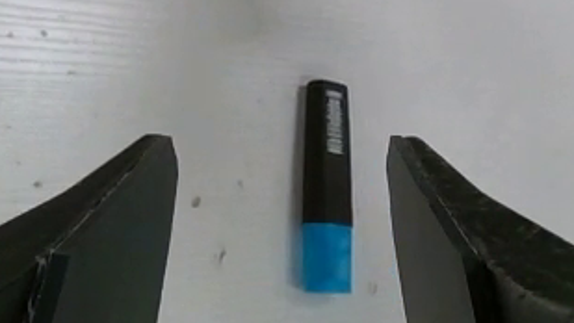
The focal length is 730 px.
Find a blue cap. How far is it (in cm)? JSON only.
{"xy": [326, 240], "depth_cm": 34.5}
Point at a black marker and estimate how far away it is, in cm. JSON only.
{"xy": [326, 123], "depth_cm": 36.3}
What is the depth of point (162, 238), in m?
0.136
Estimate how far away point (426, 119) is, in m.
0.422
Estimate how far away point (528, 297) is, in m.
0.065
